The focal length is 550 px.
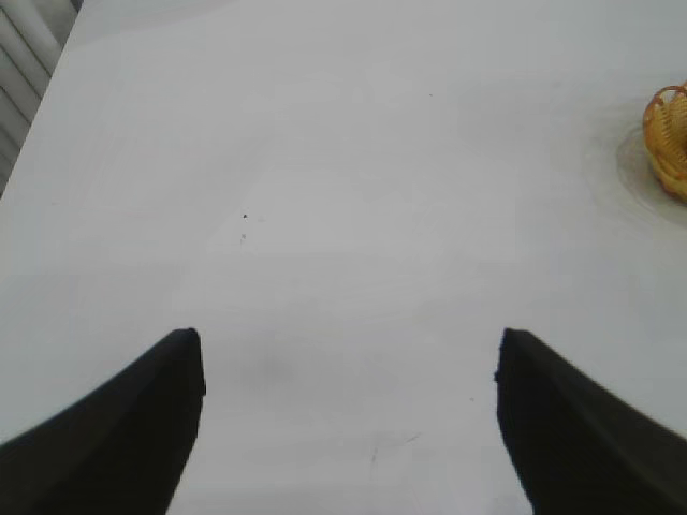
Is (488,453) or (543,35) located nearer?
(488,453)

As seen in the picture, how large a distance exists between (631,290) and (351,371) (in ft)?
0.68

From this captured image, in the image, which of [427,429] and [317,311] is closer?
[427,429]

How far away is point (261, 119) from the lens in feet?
1.66

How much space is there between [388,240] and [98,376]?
22.3 cm

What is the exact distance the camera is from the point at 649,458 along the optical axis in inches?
2.90

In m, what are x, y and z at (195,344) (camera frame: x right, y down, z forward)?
(-0.033, 0.022, 0.119)

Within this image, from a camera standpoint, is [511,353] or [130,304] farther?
[130,304]

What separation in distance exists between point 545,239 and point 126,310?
0.31 meters

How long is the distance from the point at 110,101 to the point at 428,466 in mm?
428

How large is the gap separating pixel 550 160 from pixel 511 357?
1.284ft

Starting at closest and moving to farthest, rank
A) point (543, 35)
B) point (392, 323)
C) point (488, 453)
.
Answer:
point (488, 453), point (392, 323), point (543, 35)

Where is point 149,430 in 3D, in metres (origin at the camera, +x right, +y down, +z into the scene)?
(-0.034, 0.032, 0.095)

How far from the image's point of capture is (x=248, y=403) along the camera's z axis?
1.173 ft

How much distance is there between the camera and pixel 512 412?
11.3 centimetres

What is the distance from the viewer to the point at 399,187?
1.499 feet

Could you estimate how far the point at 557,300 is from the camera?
39.3 centimetres

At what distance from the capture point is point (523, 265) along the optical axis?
1.348ft

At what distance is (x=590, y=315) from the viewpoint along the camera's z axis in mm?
385

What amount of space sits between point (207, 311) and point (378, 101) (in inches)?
9.92

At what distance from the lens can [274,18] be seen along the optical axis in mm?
592

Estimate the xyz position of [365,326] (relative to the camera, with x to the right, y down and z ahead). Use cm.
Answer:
(1.0, 5.8, 38.6)

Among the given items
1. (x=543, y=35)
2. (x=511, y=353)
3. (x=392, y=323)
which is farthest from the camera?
(x=543, y=35)
